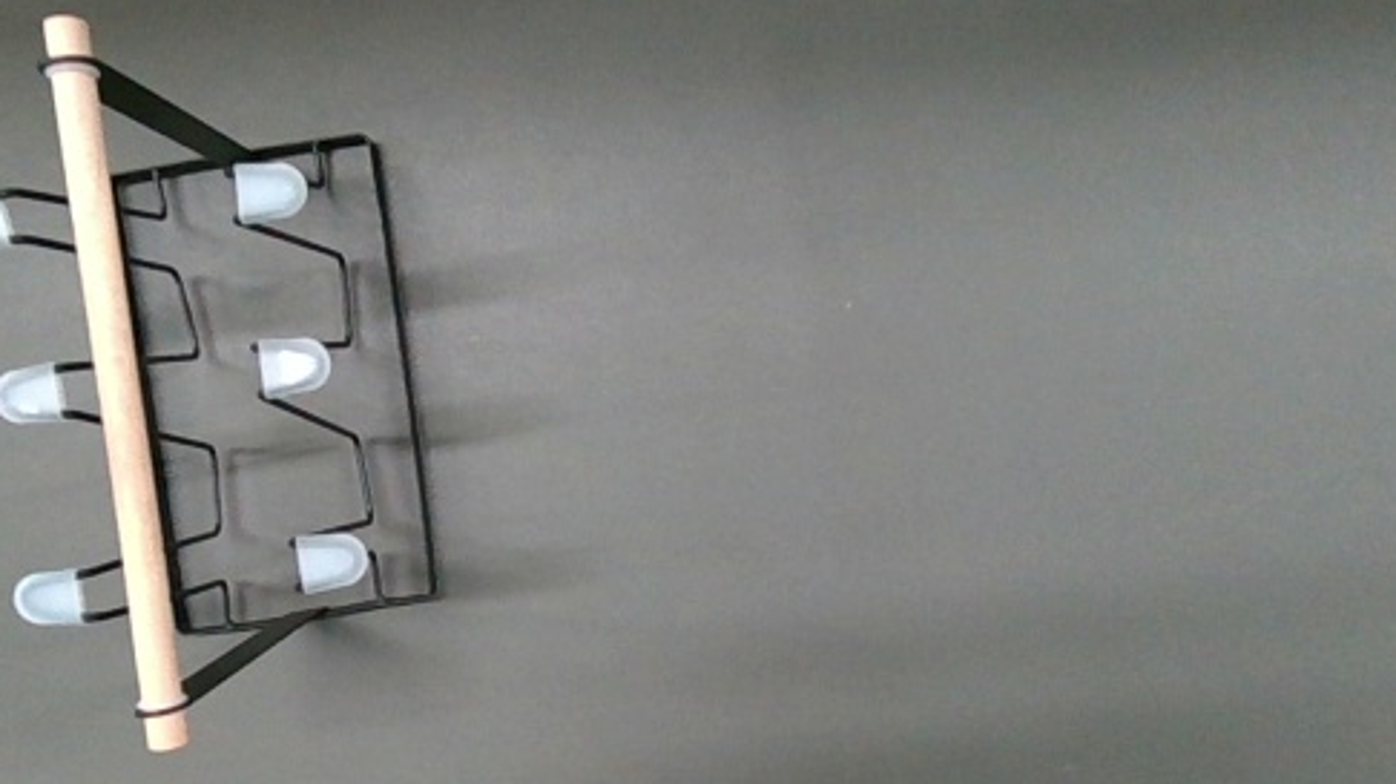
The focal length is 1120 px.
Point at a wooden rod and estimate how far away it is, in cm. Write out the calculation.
Position in the image: (70, 38)
Edges: (64, 14), (171, 750)
Apparent size = √((171 - 64)² + (750 - 14)²) = 744 px
Actual size ≈ 24.8 cm
Distance from the camera = focal length × actual size / apparent size = 1120 × 24.8 / 744 = 37.3 cm
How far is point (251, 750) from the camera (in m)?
0.56
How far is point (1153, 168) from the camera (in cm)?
52.5
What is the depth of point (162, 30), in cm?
53.4
